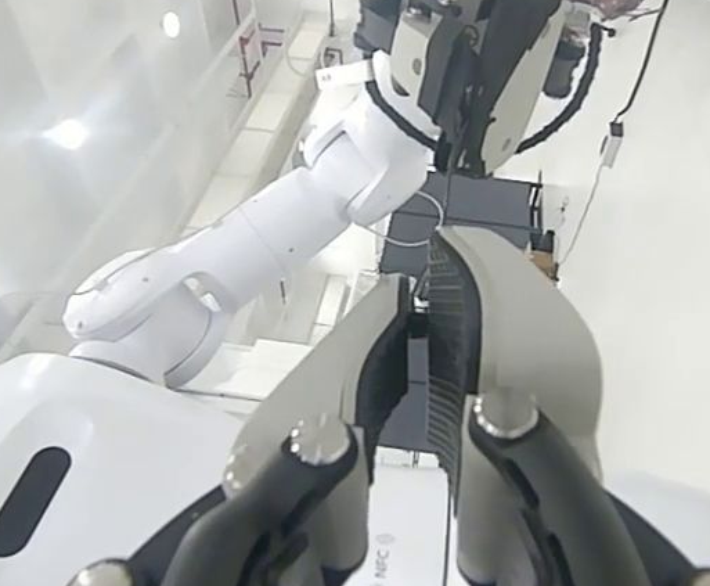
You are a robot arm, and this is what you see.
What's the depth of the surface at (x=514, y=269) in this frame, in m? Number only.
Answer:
0.110
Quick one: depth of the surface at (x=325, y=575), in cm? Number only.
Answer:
8.8
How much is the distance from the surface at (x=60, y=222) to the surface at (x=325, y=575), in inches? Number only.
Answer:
243.8
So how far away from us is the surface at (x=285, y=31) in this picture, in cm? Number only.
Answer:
761.7
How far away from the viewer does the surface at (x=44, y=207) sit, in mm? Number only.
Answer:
5513
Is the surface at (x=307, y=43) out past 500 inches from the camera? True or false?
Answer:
false
